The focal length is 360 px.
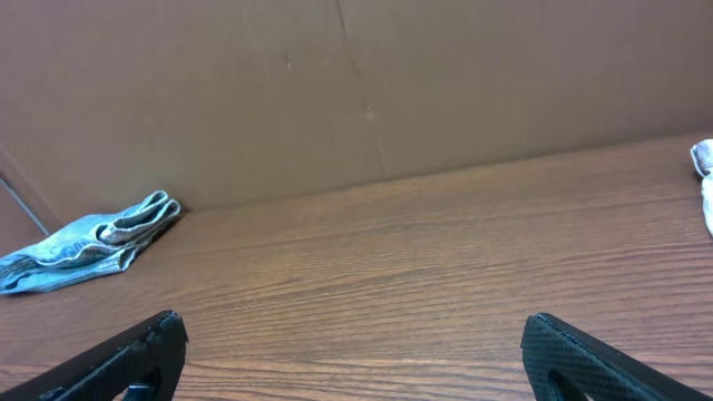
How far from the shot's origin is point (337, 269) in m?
0.449

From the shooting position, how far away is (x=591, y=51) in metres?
0.494

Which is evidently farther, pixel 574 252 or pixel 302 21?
pixel 302 21

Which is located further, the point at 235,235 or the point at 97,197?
the point at 97,197

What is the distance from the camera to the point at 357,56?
544 mm

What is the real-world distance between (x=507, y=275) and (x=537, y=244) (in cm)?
6.0

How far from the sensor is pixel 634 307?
291 millimetres

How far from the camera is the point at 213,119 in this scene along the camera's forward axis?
641 millimetres

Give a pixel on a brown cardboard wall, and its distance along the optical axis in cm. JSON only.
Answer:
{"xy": [357, 90], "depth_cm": 57.3}

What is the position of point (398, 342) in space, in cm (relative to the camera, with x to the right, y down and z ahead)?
(4.0, 12.9, 32.3)

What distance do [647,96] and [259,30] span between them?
1.891 ft

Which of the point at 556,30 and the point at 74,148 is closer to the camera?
the point at 556,30

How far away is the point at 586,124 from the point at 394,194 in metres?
0.310

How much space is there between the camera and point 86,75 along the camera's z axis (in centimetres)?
63.6

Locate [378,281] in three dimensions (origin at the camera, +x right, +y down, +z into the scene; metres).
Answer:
(0.028, 0.092, 0.407)

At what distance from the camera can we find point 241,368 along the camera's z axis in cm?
34.4

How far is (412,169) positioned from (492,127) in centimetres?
14.7

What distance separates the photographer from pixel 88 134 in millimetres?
705
